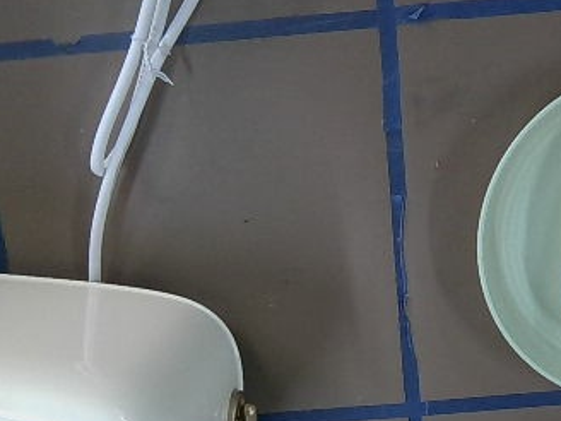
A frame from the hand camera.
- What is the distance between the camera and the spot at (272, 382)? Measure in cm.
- About 50.4 cm.
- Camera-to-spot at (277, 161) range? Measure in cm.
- About 48.2 cm.
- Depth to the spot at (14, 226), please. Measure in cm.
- About 50.9 cm.
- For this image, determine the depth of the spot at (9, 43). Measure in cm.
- About 49.1 cm.
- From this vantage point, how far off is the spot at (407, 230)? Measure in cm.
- About 47.8 cm.
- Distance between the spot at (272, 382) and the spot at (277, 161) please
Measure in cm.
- About 14.0 cm.
